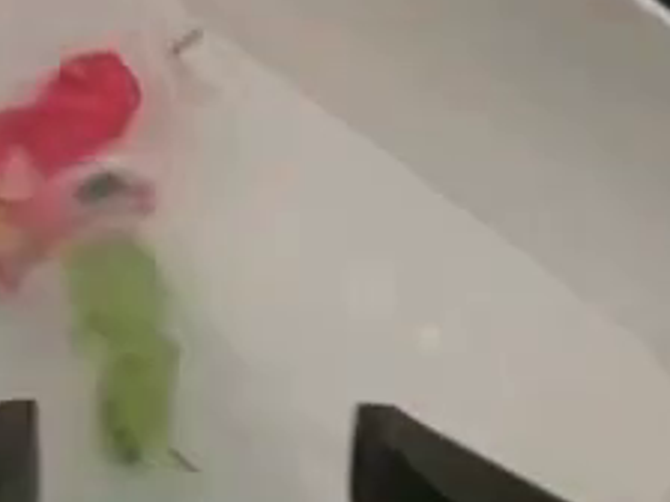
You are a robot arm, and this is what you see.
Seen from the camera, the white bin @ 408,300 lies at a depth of 8.4 inches.
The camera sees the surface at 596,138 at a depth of 7.0 inches.
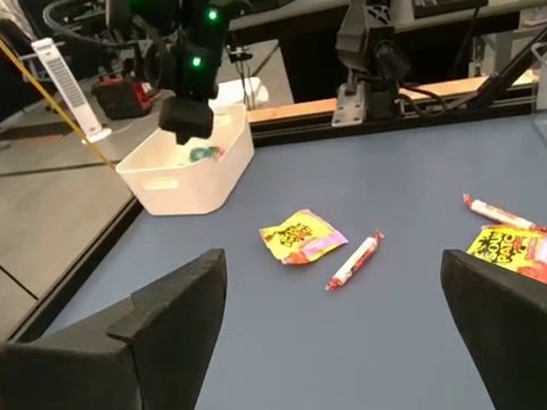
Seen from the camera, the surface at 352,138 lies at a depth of 23.0 inches.
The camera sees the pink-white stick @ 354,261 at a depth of 14.0 inches.
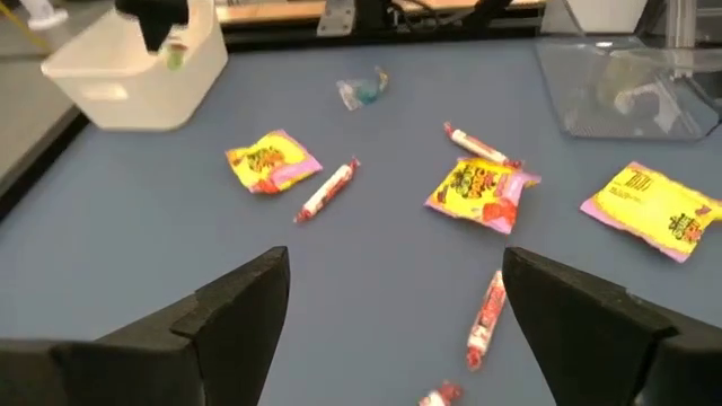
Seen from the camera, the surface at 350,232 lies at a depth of 12.4 inches.
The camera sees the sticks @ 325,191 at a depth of 13.2 inches.
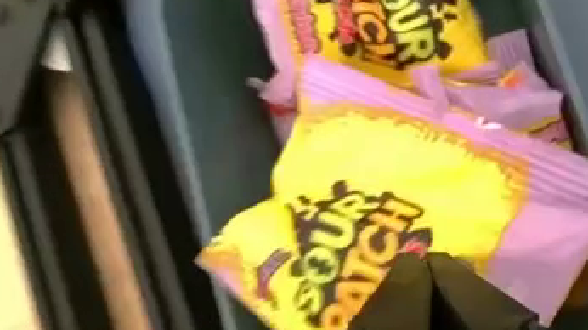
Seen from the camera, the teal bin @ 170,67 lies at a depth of 6.4 inches.
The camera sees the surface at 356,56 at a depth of 5.8 inches.
